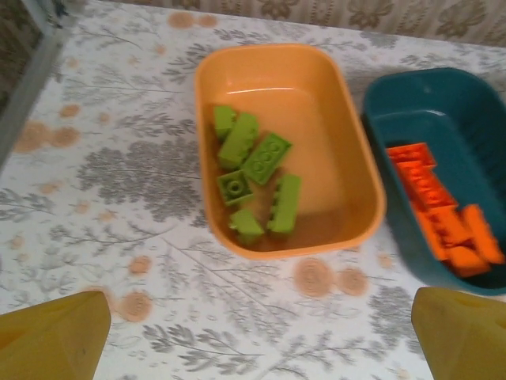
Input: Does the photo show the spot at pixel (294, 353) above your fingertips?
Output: no
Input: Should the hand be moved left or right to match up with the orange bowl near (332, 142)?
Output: right
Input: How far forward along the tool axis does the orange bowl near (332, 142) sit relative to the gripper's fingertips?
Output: 288 millimeters
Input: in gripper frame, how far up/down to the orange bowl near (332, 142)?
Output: down: 38 millimeters
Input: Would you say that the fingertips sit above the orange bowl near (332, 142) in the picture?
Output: no
